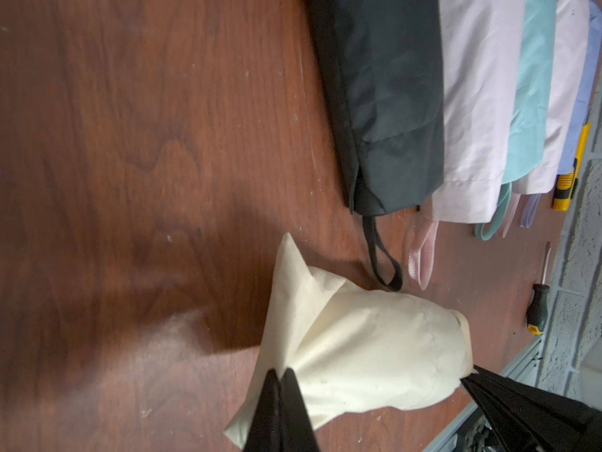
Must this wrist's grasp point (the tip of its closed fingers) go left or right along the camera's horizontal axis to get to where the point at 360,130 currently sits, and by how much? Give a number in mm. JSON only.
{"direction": "right", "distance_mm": 35}

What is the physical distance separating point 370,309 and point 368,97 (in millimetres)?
96

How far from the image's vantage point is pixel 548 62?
21.7 cm

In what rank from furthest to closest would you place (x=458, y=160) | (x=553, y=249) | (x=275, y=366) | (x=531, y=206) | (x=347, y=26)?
(x=553, y=249) → (x=531, y=206) → (x=458, y=160) → (x=347, y=26) → (x=275, y=366)

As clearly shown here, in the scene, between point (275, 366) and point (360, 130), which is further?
point (360, 130)

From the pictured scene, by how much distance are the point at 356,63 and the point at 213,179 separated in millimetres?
78

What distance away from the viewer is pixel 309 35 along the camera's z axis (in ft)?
0.419

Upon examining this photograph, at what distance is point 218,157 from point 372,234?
0.327 feet

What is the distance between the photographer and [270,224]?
0.427 feet

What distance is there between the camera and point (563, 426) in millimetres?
205

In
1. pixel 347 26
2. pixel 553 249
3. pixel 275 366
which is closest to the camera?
pixel 275 366

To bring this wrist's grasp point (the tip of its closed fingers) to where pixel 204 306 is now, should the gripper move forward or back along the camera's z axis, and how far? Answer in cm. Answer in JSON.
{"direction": "forward", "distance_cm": 2.1}

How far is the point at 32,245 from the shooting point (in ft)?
0.253

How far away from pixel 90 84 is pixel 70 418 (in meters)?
0.116

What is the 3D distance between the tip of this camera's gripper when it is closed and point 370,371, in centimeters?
5.0

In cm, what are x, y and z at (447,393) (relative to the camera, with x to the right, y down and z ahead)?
(9.0, 9.8, 16.2)

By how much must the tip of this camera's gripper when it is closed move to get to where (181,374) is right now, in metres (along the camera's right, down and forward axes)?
(-0.049, 0.012, 0.020)

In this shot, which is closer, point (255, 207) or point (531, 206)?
point (255, 207)

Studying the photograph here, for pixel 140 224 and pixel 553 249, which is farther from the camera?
pixel 553 249

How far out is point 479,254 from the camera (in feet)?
0.951

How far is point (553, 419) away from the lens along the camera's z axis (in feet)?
0.689

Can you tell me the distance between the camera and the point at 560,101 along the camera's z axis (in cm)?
25.7

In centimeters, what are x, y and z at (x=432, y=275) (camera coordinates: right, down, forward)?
(11.7, 4.2, 23.6)

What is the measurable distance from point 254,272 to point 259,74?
8.8 cm

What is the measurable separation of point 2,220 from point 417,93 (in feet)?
0.547

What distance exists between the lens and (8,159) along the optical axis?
0.072 metres

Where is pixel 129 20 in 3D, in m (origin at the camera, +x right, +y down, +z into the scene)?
(-0.060, -0.067, 0.085)
